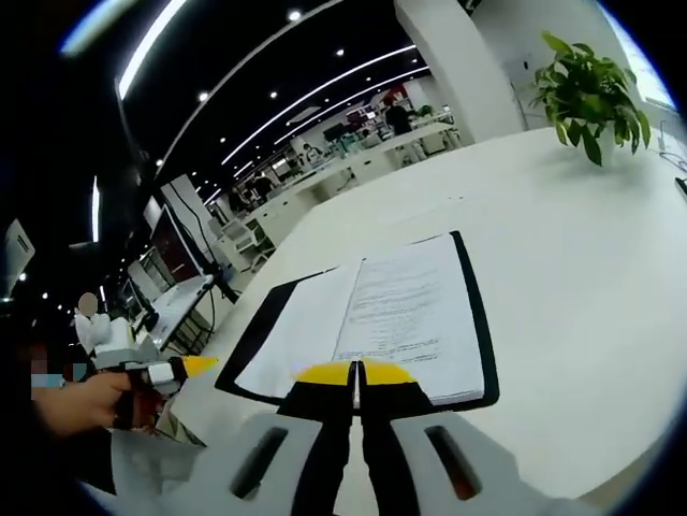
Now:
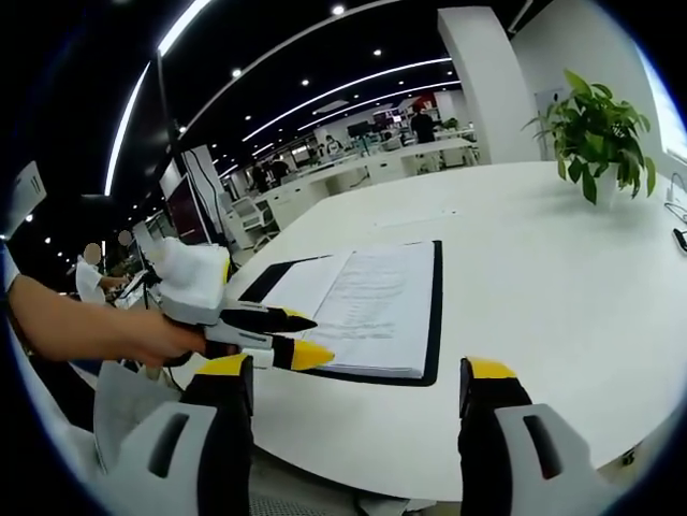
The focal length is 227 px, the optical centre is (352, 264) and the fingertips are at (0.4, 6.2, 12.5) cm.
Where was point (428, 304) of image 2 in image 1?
[468, 308]
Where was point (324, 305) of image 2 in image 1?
[346, 330]
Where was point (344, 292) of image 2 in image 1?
[365, 310]
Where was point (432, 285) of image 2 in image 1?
[465, 284]
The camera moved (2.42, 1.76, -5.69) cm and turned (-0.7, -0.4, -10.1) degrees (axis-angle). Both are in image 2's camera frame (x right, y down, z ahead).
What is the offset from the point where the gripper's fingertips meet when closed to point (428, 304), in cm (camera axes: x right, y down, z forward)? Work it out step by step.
Match in image 1: (468, 308)
Lens distortion: too large to triangulate
Estimated depth: about 30.0 cm
Right of the camera: about 10.7 cm
Down from the camera: about 5.7 cm
Offset = (right, down, depth) - fingertips = (10.7, 5.7, 30.0) - (0.4, 6.2, 12.5) = (10.3, -0.5, 17.5) cm
Between the fingers? no
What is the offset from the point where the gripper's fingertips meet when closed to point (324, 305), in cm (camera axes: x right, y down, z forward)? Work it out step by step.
Match in image 1: (346, 330)
Lens distortion: small
Corrected for the turn = (346, 330) rotated by (0.7, 0.4, 10.1) degrees = (336, 325)
Shift in y = 325 - 305 = 20 px
Pixels from centre = 325 - 264 = 61 px
Depth = (focal length * move down - pixels from centre * move ahead) / shift = (227 * 1.76 - 61 * (-5.69)) / 20 = (399.52 - (-347.09)) / 20 = 746.61 / 20 = 37.3 cm
Right of the camera: about -4.6 cm
Down from the camera: about 7.0 cm
Offset = (right, down, depth) - fingertips = (-4.6, 7.0, 37.3) - (0.4, 6.2, 12.5) = (-5.0, 0.8, 24.8) cm
Between the fingers? no
